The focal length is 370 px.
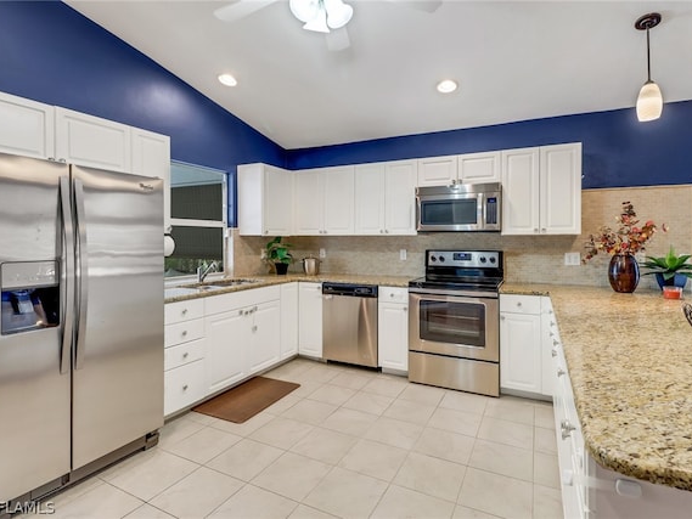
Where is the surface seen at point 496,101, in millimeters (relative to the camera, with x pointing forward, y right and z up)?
(3208, 1336, 1398)

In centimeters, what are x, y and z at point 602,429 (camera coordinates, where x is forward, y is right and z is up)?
(74, 53, -35)

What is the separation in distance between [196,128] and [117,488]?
2941 mm

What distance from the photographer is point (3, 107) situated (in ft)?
6.90

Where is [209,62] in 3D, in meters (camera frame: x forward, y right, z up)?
(3.15, -1.15, 1.67)

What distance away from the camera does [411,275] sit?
160 inches

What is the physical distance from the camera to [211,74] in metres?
3.31

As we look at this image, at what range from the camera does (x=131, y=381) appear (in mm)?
2260

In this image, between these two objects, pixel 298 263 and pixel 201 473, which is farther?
pixel 298 263

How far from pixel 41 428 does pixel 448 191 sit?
3.24 m

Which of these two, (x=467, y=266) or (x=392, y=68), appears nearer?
(x=392, y=68)

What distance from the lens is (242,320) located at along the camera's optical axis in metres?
3.29

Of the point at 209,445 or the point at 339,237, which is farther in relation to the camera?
the point at 339,237

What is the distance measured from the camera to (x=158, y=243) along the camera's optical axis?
2.37 m

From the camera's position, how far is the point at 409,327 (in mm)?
3393

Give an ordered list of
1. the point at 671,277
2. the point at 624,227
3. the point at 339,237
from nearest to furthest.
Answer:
the point at 671,277
the point at 624,227
the point at 339,237

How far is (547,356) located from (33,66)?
13.7 ft

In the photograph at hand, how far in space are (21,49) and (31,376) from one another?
2064 mm

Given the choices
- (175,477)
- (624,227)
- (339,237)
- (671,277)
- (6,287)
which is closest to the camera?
(6,287)

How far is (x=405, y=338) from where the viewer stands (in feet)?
11.3

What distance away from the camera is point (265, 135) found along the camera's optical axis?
438 cm

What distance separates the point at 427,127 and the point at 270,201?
6.07 feet

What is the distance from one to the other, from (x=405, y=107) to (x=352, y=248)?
1676 millimetres
